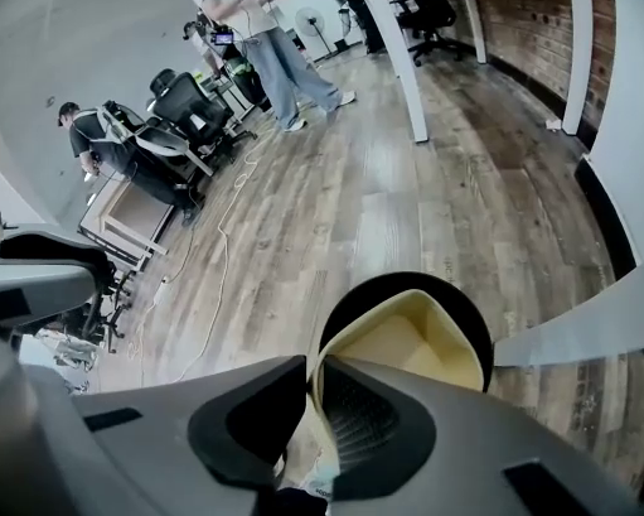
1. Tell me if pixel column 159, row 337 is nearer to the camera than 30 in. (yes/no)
no
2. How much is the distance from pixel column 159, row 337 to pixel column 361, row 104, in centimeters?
216.5 cm
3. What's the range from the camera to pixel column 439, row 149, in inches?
25.3 in
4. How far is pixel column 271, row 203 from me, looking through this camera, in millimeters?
1004 mm
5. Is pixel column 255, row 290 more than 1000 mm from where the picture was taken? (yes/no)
no
